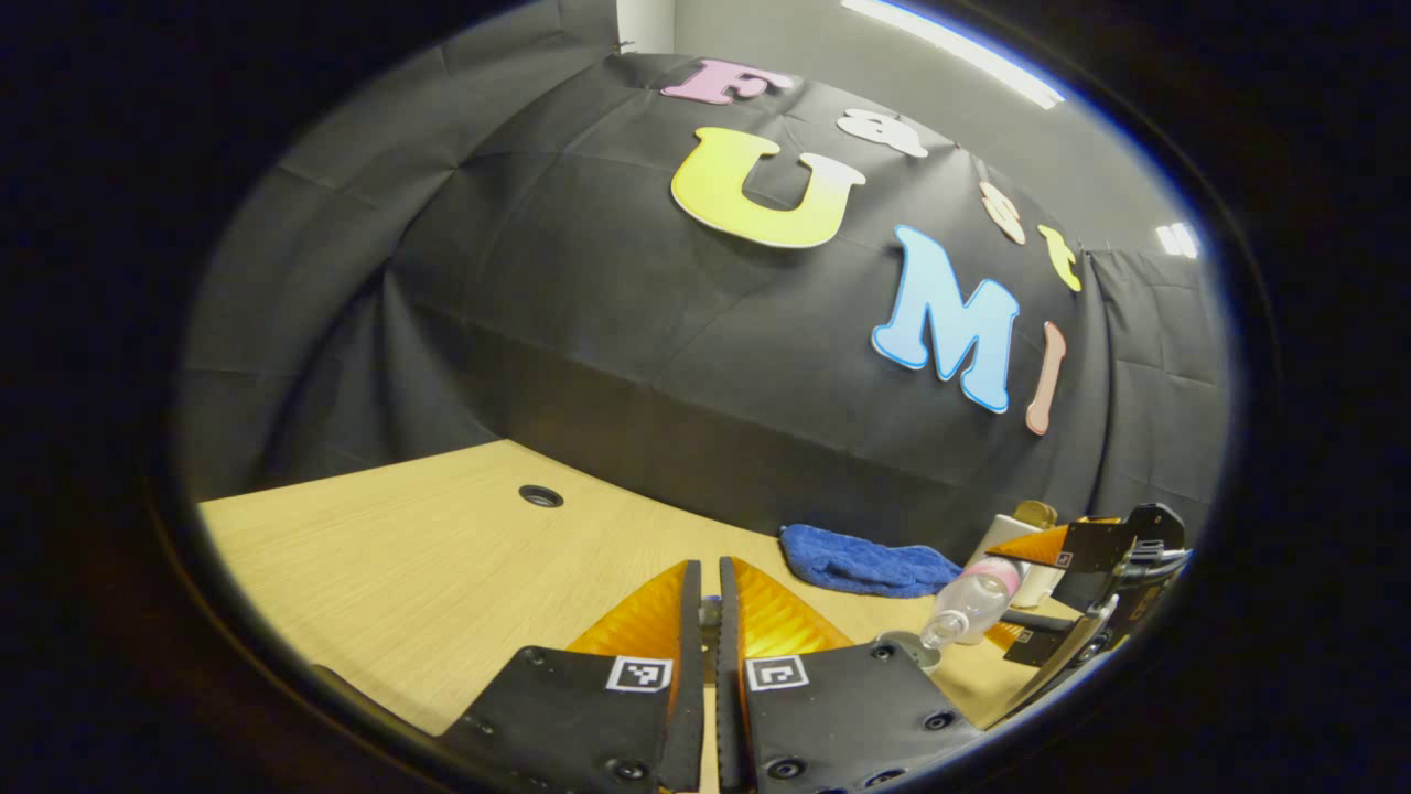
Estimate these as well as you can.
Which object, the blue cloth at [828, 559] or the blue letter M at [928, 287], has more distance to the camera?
The blue letter M

